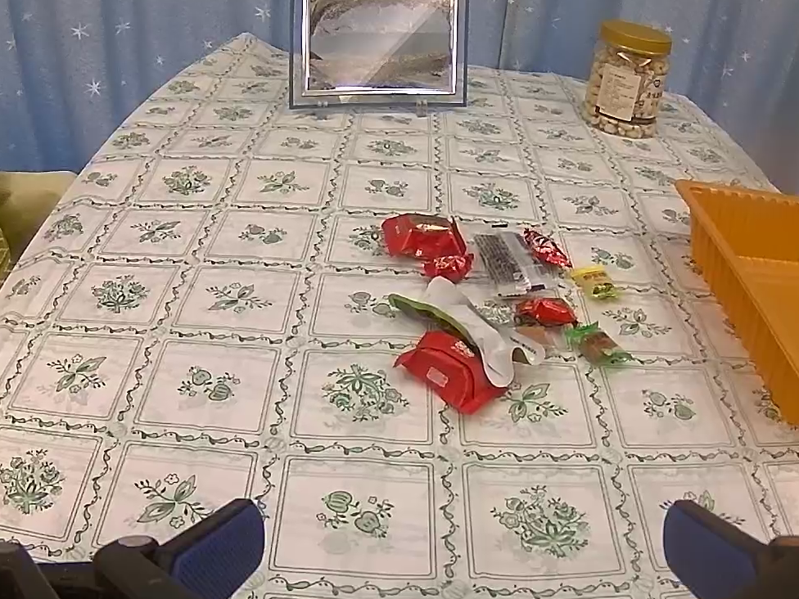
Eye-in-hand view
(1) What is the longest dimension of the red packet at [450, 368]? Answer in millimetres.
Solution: It measures roughly 58 mm.
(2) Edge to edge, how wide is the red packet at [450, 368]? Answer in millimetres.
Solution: Probably around 36 mm.
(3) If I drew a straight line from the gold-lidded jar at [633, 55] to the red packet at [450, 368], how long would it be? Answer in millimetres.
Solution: Close to 540 mm.
